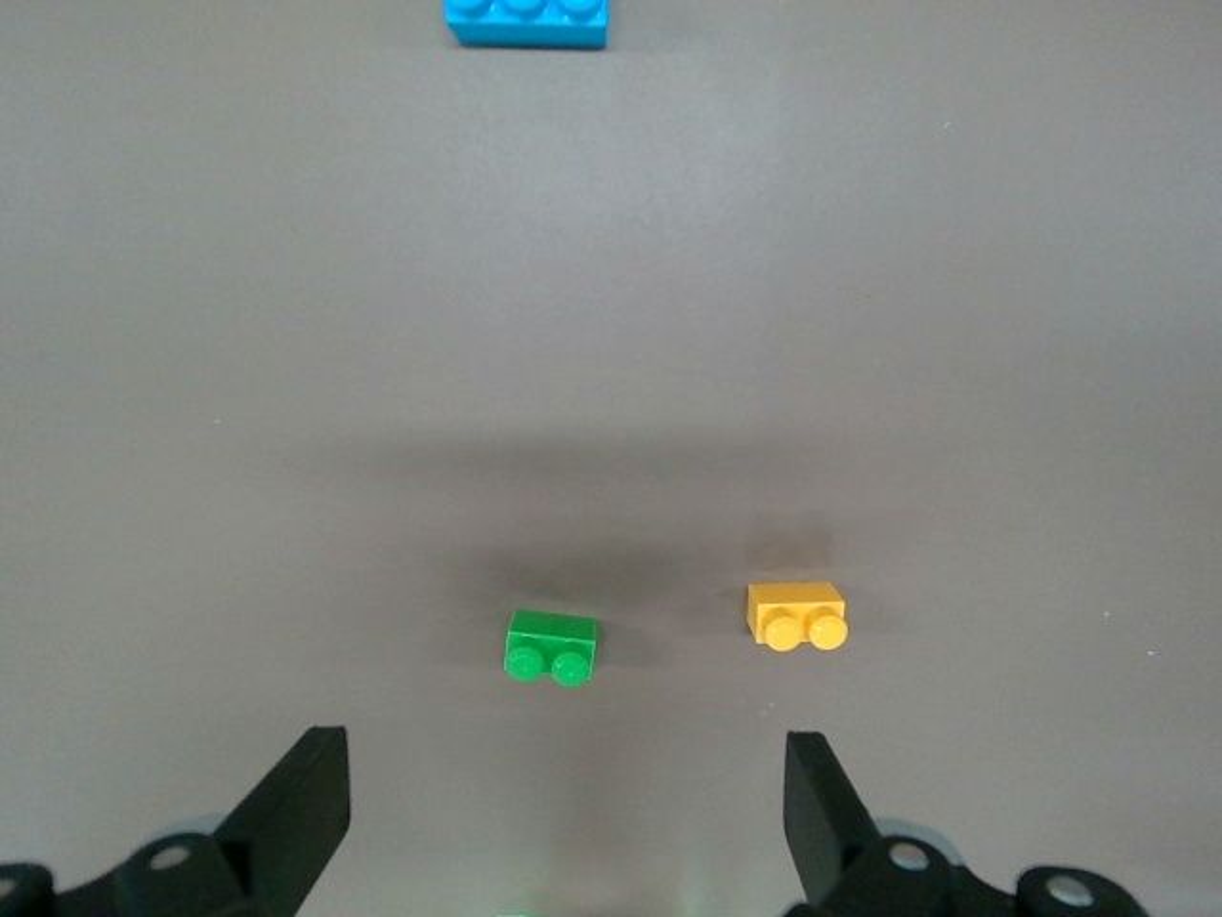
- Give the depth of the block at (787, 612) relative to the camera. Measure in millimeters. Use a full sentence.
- The distance from the camera to the block at (787, 612) is 519mm.
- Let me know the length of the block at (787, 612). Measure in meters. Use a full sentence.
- Measured along its longest side, the block at (787, 612) is about 0.067m.
